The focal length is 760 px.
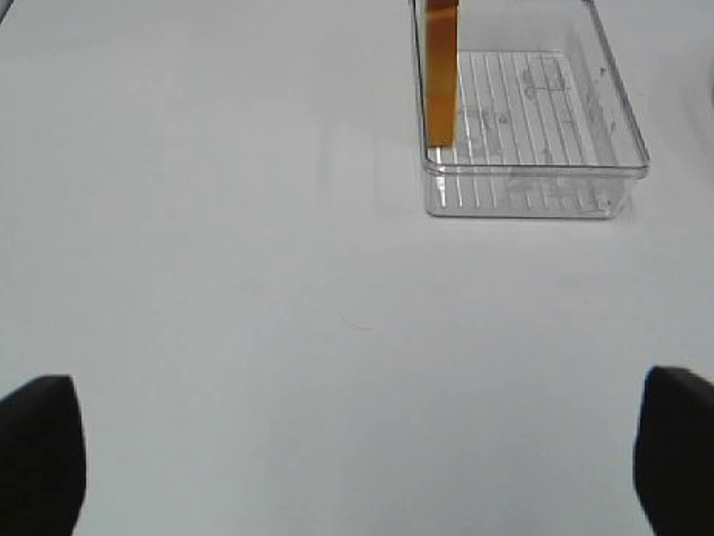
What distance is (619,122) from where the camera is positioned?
1.588 feet

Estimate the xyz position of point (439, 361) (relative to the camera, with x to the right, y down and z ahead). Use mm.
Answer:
(44, 50, 413)

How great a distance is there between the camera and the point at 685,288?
44.8cm

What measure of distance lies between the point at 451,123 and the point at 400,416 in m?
0.207

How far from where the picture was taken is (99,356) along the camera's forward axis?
0.409 metres

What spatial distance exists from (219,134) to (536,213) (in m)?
0.219

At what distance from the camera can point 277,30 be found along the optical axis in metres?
0.595

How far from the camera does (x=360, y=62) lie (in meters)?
0.573

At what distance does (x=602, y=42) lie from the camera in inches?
20.40

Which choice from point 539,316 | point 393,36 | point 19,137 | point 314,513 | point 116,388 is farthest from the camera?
point 393,36

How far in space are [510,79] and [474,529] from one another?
34.0cm

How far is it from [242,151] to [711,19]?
1.322 ft

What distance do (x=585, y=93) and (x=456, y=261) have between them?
18.1 centimetres

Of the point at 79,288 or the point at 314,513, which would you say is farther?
the point at 79,288

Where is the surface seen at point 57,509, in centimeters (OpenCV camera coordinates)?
(-4.3, 3.5, 11.3)

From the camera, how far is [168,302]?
431mm

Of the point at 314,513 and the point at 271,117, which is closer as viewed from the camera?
the point at 314,513

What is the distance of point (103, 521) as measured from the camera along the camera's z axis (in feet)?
1.169

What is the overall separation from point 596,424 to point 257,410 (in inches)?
6.78

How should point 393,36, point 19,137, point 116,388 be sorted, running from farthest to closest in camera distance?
point 393,36, point 19,137, point 116,388

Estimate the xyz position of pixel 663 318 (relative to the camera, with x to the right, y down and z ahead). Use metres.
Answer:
(0.174, 0.028, 0.435)

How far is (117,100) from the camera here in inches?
21.12
